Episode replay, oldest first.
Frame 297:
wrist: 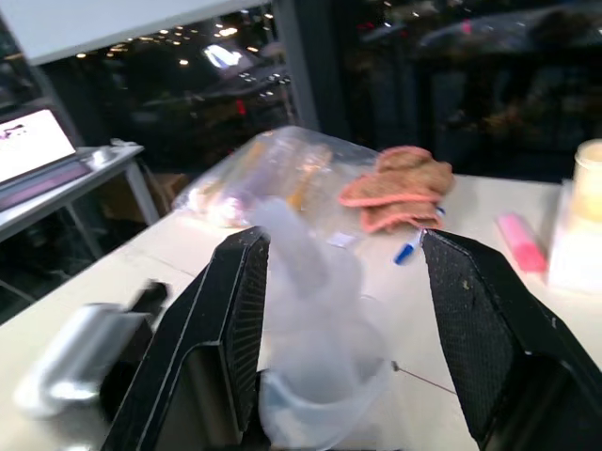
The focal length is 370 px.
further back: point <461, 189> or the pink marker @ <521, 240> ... Point <461, 189>.
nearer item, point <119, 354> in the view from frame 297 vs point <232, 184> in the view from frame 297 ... Point <119, 354> in the view from frame 297.
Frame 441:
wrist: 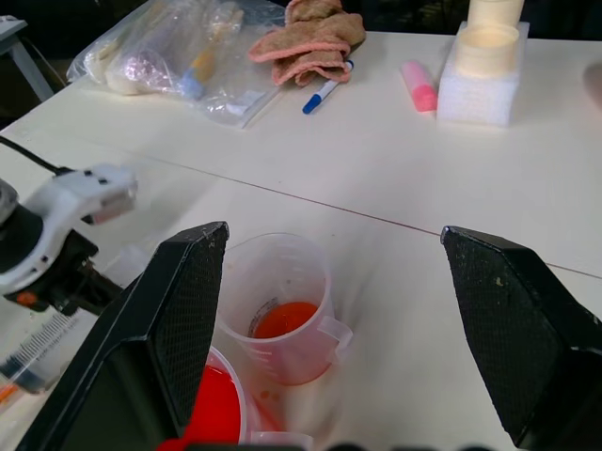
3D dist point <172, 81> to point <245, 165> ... 20.0 cm.
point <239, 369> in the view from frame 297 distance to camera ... 6.8 cm.
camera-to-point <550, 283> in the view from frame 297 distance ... 39.9 cm.
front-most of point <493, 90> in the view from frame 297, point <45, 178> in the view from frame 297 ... Point <493, 90> in the view from frame 297.
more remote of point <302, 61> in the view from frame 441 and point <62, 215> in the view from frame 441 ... Point <302, 61> in the view from frame 441.
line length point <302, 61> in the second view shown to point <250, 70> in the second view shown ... 10.5 cm.
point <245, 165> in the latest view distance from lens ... 46.8 cm.
